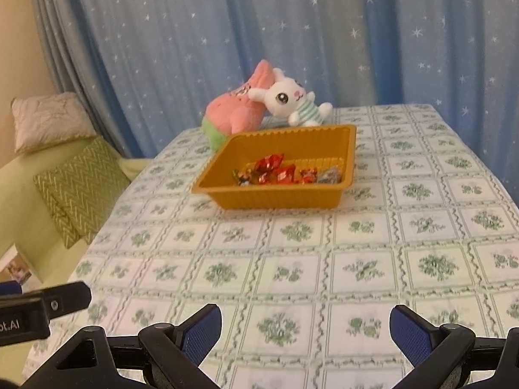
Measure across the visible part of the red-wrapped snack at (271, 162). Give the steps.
Actual size ~ 6.2 cm
Endpoints: (254, 170), (283, 157)
Apparent size = sqrt((283 - 254)**2 + (170 - 157)**2) = 32 px
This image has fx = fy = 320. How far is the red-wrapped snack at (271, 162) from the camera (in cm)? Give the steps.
Depth = focal length * actual size / apparent size = 320 * 6.2 / 32 = 62.0 cm
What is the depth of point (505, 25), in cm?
62.2
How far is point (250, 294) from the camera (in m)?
0.409
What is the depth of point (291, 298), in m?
0.394
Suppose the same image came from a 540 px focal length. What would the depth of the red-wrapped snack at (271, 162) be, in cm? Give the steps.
Depth = focal length * actual size / apparent size = 540 * 6.2 / 32 = 104.6 cm
